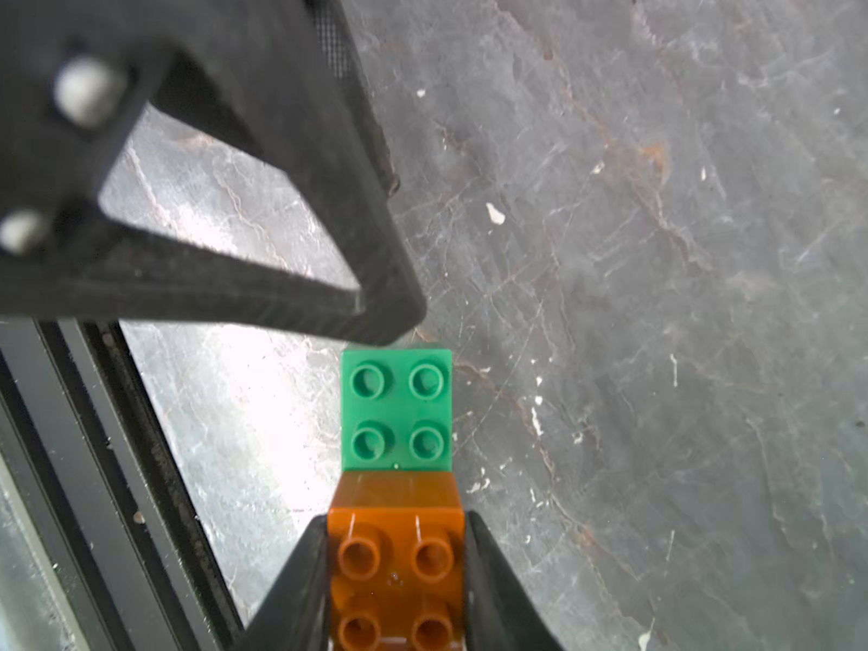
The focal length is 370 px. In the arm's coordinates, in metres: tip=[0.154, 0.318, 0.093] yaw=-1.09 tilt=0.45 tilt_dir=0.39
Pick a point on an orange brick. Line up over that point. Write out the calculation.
Orange brick: at (399, 563)
Where the gripper would land: (395, 532)
Gap right in the image ≈ 0.000 m
Gap up in the image ≈ 0.000 m
Image right, in the arm's axes = (cos(yaw), sin(yaw)) = (cos(-1.09), sin(-1.09)) = (0.462, -0.887)
Image up, in the arm's axes = (-sin(yaw), cos(yaw)) = (0.887, 0.462)
Move = gap right * image right + gap up * image up = 0.000 * (0.462, -0.887) + 0.000 * (0.887, 0.462) = (0.000, 0.000) m
Goal = tip + move = (0.154, 0.318) + (0.000, 0.000) = (0.154, 0.318) m
Distance to move = sqrt(0.000^2 + 0.000^2) = 0.000 m
Lined up to begin with (within 0.02 m)? 0.000 < 0.02, so yes
